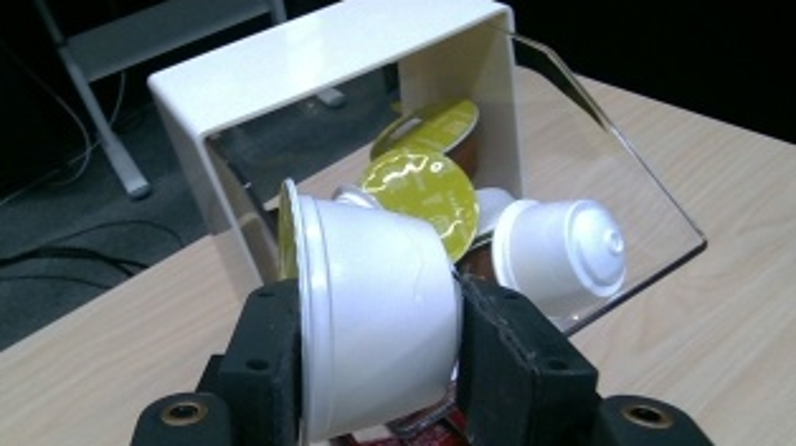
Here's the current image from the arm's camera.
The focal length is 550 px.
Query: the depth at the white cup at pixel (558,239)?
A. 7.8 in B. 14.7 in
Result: A
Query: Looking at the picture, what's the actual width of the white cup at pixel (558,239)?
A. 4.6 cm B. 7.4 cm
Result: A
